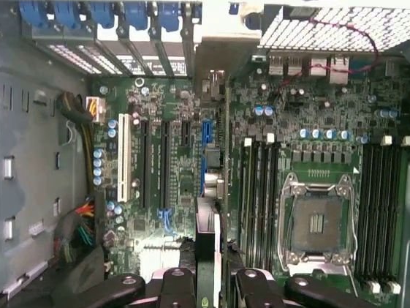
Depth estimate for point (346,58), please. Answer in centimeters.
~26.3 cm

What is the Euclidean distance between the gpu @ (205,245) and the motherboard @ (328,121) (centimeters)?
~21.8 cm

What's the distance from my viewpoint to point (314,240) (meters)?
~0.297 m

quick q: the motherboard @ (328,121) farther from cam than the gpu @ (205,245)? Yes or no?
Yes

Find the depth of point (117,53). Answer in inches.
~8.4 in

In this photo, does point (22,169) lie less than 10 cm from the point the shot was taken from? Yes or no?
No

